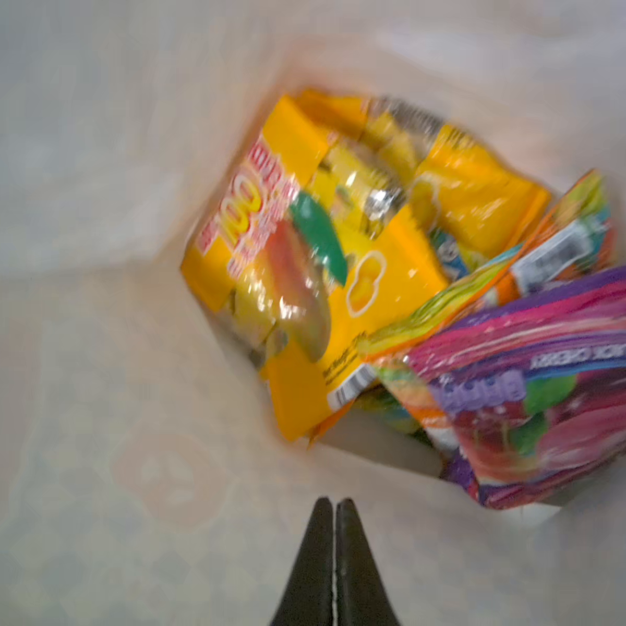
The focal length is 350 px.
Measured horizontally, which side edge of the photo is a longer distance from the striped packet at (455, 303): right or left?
Left.
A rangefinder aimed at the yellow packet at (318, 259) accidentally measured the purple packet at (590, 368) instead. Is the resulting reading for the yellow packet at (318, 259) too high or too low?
Too low.
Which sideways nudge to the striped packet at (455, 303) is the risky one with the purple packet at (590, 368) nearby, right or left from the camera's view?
Right.
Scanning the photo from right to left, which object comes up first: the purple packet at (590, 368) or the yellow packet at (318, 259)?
The purple packet.
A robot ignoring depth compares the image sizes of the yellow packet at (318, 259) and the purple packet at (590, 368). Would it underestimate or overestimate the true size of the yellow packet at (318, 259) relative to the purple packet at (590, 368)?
Underestimate.
